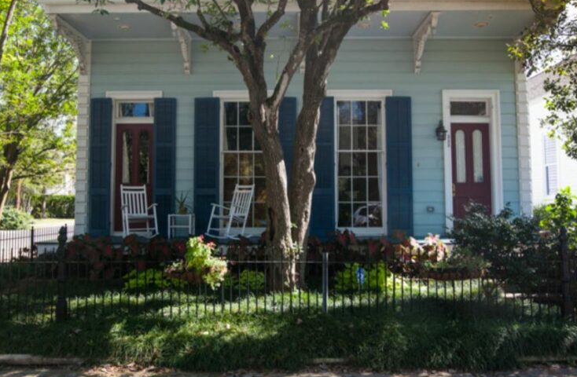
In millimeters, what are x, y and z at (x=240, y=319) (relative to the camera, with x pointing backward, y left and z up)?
(-6410, 539, -1455)

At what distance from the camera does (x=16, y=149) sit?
11.8 meters

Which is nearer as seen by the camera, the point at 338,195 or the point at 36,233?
the point at 338,195

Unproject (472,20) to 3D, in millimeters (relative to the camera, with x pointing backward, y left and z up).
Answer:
(-9819, -3158, 2891)

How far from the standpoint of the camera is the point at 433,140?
10431mm

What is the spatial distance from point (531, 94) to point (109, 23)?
46.0 ft

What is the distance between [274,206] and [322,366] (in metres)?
2.23

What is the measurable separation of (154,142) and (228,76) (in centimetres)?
181

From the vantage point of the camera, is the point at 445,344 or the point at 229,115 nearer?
the point at 445,344

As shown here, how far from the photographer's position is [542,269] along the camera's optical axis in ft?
24.9

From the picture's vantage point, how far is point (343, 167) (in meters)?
10.6

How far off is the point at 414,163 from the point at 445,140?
27.4 inches

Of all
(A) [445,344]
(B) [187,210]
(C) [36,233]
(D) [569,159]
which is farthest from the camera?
(C) [36,233]

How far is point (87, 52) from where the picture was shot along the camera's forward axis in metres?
10.4

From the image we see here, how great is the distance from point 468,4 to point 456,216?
370 cm

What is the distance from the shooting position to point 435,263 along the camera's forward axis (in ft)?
25.4

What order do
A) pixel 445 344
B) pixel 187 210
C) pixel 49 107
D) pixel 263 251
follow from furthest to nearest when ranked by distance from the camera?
pixel 49 107 > pixel 187 210 > pixel 263 251 > pixel 445 344

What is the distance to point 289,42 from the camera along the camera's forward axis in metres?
10.6

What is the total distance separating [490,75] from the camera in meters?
10.5

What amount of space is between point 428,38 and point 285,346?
6.76 m

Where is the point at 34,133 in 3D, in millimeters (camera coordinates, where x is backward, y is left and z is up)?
(-12431, 5575, 1219)

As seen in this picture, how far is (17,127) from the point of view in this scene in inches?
449

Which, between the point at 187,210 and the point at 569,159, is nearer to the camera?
the point at 187,210
